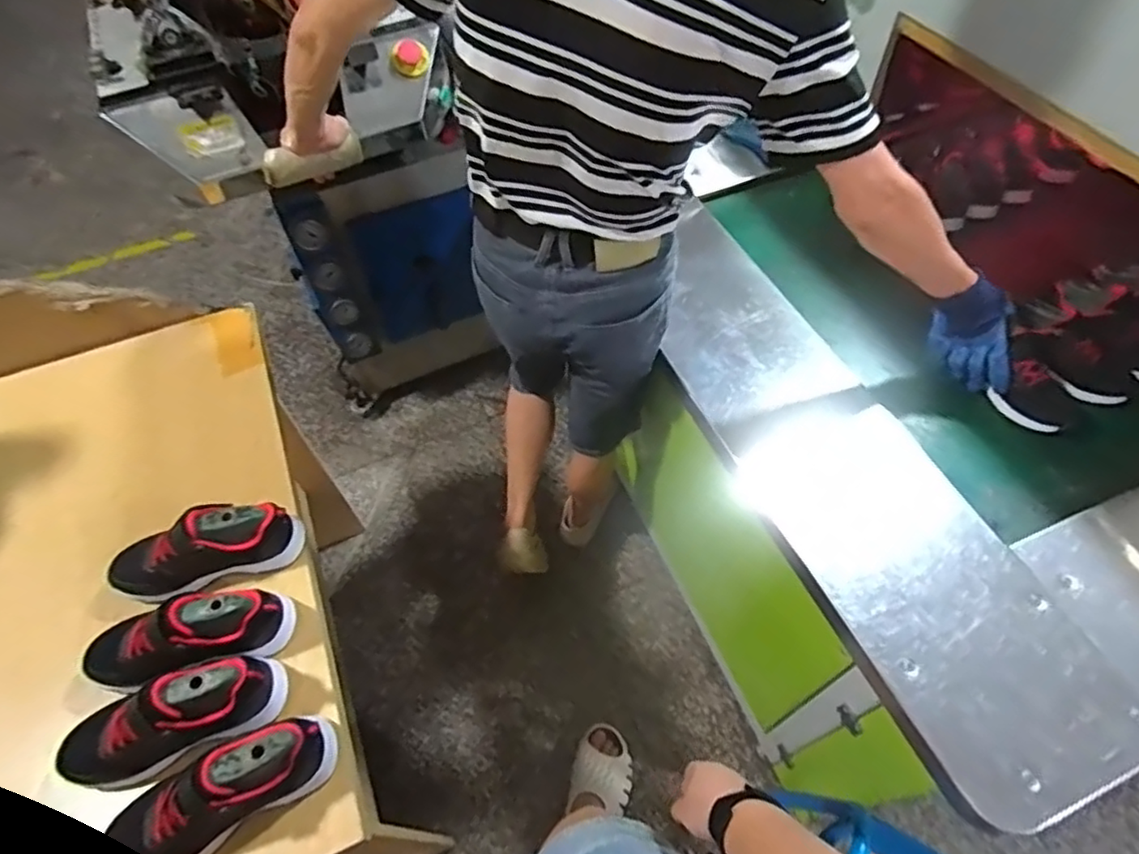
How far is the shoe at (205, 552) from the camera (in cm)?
74.9
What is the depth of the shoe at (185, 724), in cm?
65.1
